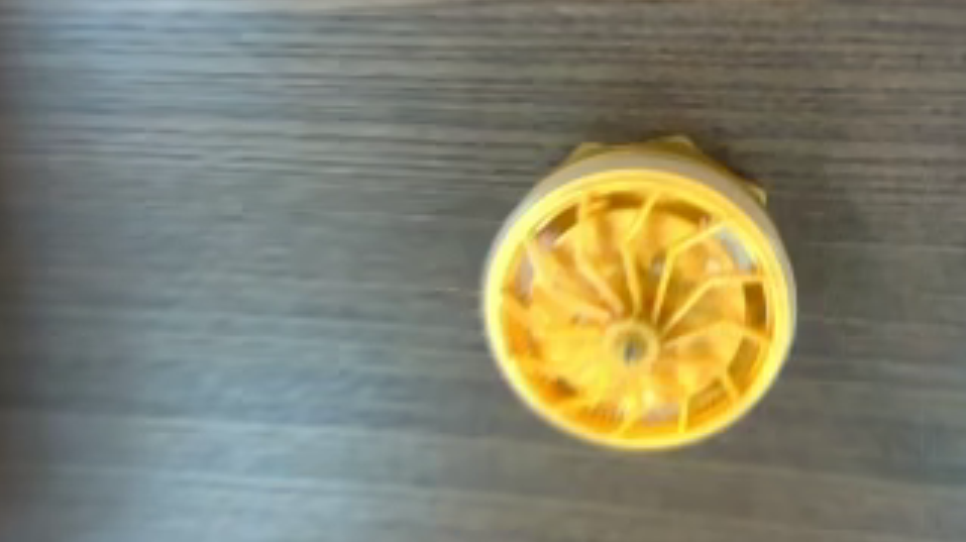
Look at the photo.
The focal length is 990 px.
Query: For my lab report, what is the width of the yellow disc near (x=640, y=295)?
Result: about 5.0 centimetres
Query: Distance of the yellow disc near (x=640, y=295) from the lens?
Result: about 15.7 centimetres
